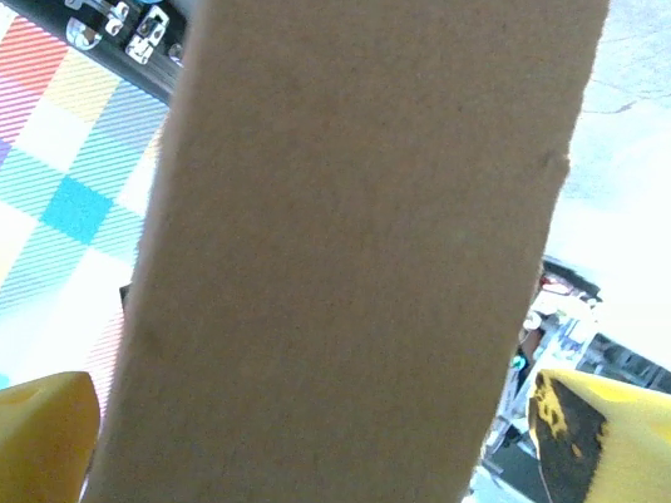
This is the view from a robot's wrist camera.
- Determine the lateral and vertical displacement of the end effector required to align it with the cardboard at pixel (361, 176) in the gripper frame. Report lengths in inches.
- 0.2 in to the right, 1.9 in up
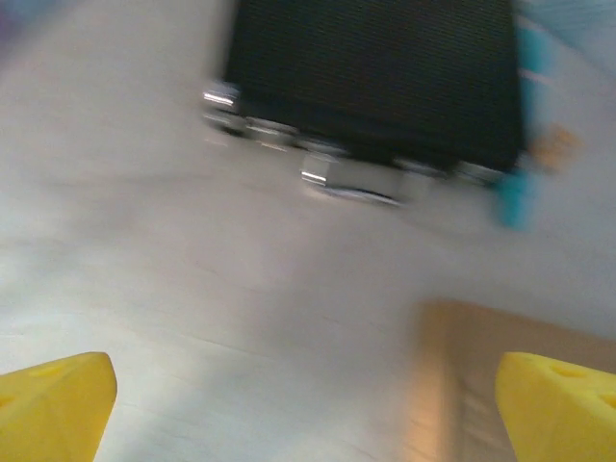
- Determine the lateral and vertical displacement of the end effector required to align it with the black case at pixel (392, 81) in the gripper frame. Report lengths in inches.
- 3.1 in to the right, 1.8 in up
